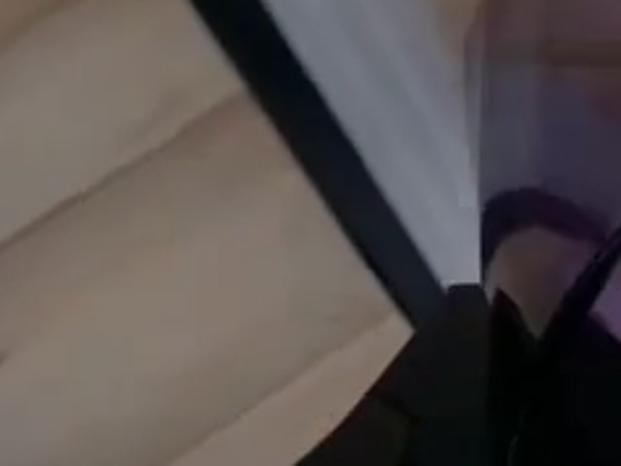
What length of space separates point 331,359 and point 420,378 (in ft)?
1.22

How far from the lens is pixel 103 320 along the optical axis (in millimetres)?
414

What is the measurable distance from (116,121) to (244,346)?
12.8cm

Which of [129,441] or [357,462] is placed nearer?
[357,462]

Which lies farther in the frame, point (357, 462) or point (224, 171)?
point (224, 171)

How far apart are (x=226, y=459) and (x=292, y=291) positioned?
9.7 centimetres

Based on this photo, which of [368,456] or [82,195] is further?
[82,195]

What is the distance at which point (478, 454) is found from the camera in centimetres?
6.4

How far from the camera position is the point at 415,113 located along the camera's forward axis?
253mm

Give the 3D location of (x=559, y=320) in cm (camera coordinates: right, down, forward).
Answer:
(2.6, 0.9, 8.7)

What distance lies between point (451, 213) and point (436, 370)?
0.19 m

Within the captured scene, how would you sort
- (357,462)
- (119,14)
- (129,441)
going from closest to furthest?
(357,462) < (119,14) < (129,441)

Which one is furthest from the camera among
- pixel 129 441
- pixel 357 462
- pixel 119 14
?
pixel 129 441

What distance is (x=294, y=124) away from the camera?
0.700 feet

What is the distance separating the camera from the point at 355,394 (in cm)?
45.6

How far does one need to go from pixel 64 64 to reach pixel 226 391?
6.99 inches

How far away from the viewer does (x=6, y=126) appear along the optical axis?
0.37 metres

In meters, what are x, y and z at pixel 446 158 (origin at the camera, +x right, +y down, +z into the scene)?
(0.043, -0.023, 0.261)

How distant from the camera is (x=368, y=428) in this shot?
0.07 metres

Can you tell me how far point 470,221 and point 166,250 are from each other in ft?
0.59

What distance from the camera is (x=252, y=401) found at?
1.460 ft

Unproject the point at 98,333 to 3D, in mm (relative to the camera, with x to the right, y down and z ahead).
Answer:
(-97, 47, 415)

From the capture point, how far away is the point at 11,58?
36.4 cm
